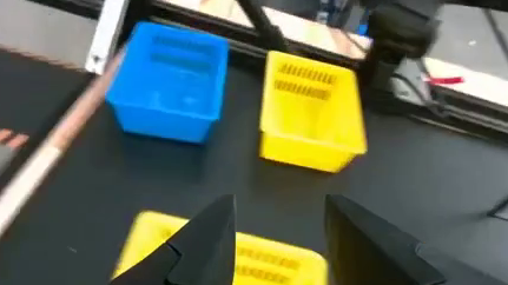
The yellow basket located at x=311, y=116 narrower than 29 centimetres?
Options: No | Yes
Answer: Yes
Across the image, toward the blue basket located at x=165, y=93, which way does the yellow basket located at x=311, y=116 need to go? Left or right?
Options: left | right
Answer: left
